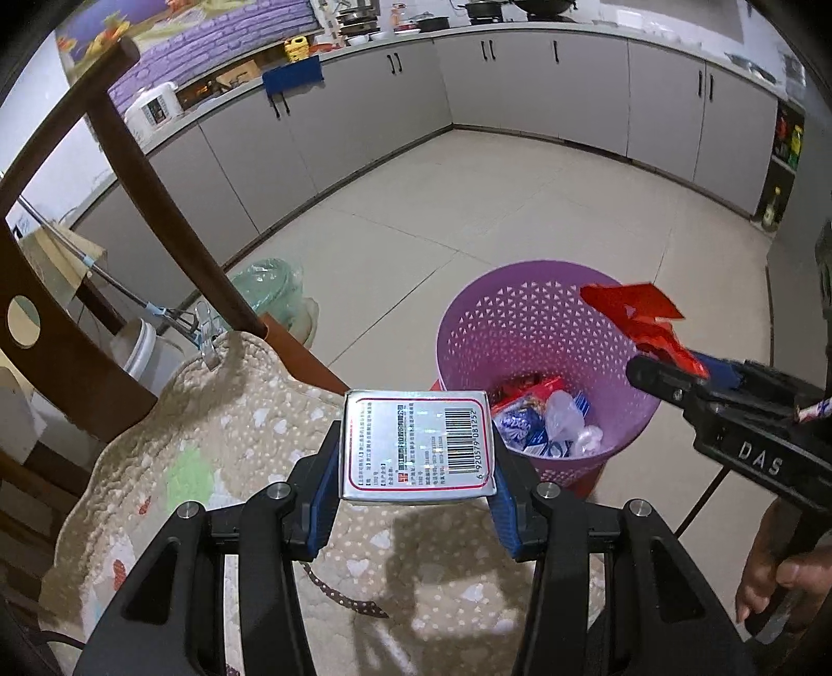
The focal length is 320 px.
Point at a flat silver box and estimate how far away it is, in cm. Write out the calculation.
Pixel: (416, 450)
Edges: (340, 447), (493, 447)
Size in the image = 493 - 340 = 153 px
Real size: about 4.4 cm
Depth = focal length * real size / size in the image = 320 * 4.4 / 153 = 9.2 cm
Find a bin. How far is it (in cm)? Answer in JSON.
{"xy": [468, 333], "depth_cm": 33.2}
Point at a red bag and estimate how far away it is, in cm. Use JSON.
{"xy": [645, 317], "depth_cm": 13.7}
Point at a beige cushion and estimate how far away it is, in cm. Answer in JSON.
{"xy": [207, 442], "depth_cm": 25.4}
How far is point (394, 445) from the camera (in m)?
0.086
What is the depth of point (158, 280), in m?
1.076
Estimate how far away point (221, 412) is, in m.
0.269
